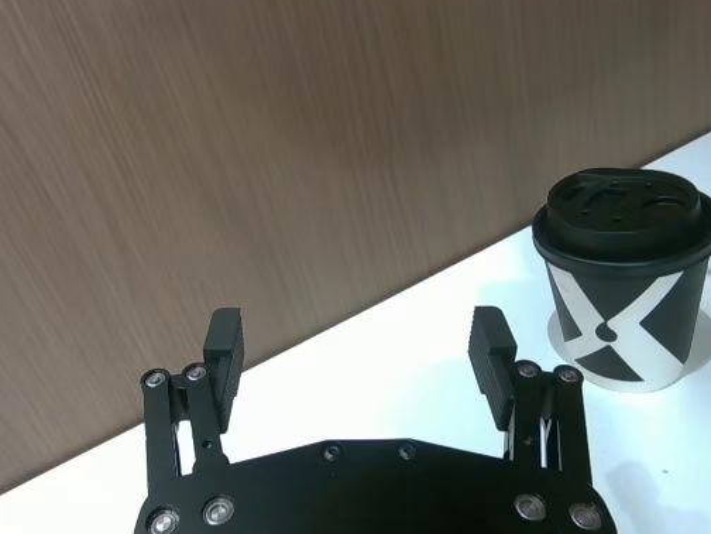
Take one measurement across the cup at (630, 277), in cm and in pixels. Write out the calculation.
True span ≈ 8.3 cm
Edges: (538, 251), (700, 298)
Span in pixels = √((700 - 538)² + (298 - 251)²) = 169 px
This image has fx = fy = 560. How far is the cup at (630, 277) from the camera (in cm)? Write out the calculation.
Depth = focal length · true span / span in pixels = 560 · 8.3 / 169 = 27.5 cm
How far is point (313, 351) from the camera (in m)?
0.420
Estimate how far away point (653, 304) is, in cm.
27.0
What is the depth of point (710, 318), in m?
0.341
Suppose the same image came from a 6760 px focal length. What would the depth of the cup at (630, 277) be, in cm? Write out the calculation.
Depth = focal length · true span / span in pixels = 6760 · 8.3 / 169 = 332.0 cm
